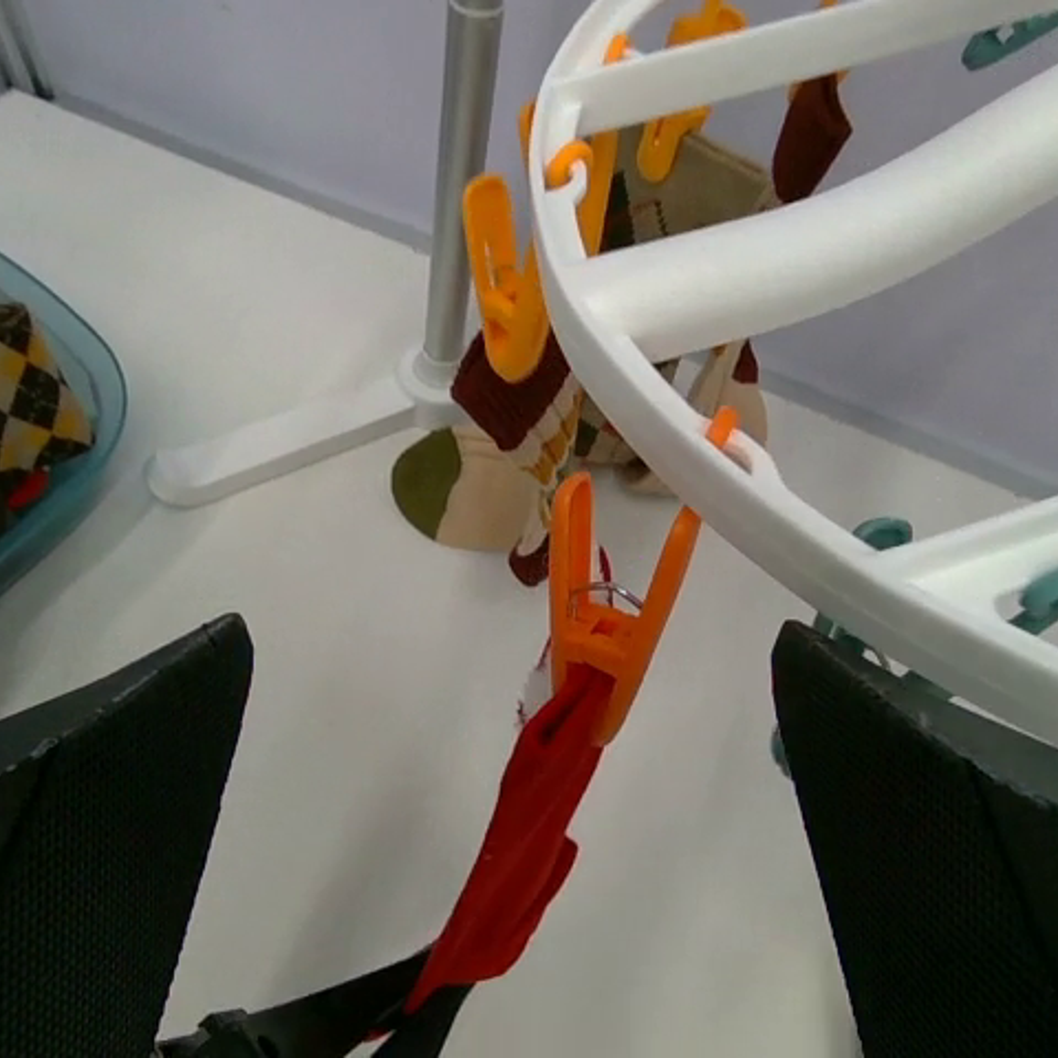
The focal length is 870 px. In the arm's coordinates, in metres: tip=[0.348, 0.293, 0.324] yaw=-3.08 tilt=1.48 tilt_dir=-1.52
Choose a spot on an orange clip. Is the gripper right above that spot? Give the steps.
Orange clip: pixel (580, 622)
Going straight down, the gripper lands at: (462, 935)
Error right in the image ~ 0.017 m
Error up in the image ~ 0.017 m
Image right, in the arm's axes = (cos(yaw), sin(yaw)) = (cos(-3.08), sin(-3.08)) = (-0.998, -0.062)
Image up, in the arm's axes = (-sin(yaw), cos(yaw)) = (0.062, -0.998)
Move = error right * image right + error up * image up = 0.017 * (-0.998, -0.062) + 0.017 * (0.062, -0.998) = (-0.016, -0.018) m
Goal = tip + move = (0.348, 0.293) + (-0.016, -0.018) = (0.332, 0.275) m
Length of the move = sqrt((-0.016)**2 + (-0.018)**2) = 0.024 m
Lined up (within 0.02 m)? 0.024 >= 0.02, so no
